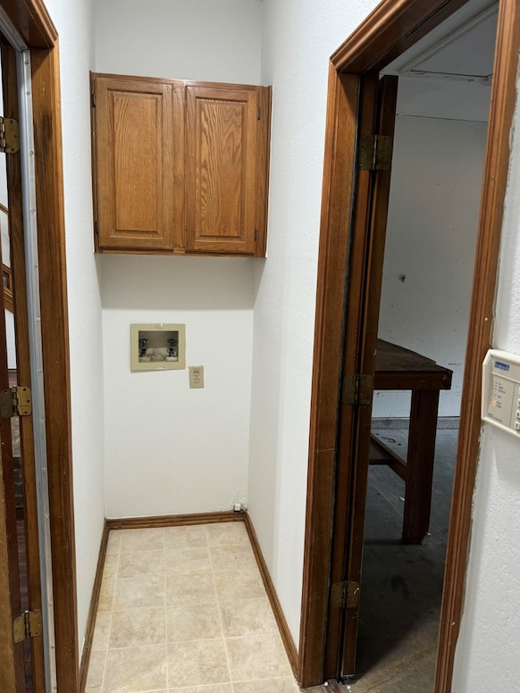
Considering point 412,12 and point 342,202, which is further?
point 342,202

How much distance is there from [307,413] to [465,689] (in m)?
0.95

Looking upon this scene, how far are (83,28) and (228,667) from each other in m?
2.54

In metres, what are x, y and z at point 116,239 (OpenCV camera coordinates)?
(-0.68, -0.51, 2.39)

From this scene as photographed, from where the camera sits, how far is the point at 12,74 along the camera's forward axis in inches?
53.7

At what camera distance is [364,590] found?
2397 millimetres

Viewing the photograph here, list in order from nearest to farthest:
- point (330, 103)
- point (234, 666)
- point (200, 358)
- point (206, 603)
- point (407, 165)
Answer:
1. point (330, 103)
2. point (234, 666)
3. point (206, 603)
4. point (200, 358)
5. point (407, 165)

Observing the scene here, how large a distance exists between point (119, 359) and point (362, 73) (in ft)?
6.03

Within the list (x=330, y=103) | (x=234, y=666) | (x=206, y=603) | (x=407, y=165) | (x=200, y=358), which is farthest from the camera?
(x=407, y=165)

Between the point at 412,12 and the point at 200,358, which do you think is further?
the point at 200,358

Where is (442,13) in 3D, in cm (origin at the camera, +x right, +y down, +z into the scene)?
(41, -74, 113)

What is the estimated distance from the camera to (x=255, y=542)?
2.69 metres

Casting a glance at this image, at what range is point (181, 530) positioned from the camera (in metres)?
2.87

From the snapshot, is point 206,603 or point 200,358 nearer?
point 206,603

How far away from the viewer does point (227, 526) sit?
2928mm

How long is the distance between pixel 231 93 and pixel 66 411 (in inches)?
66.1

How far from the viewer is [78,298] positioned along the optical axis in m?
1.85

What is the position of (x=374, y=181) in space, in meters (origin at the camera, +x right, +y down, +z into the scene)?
(0.36, -0.52, 1.60)

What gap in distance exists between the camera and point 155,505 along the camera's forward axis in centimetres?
291

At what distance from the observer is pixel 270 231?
242cm

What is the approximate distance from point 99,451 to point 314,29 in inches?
82.1

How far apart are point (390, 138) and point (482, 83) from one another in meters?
2.63

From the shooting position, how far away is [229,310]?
9.21 feet
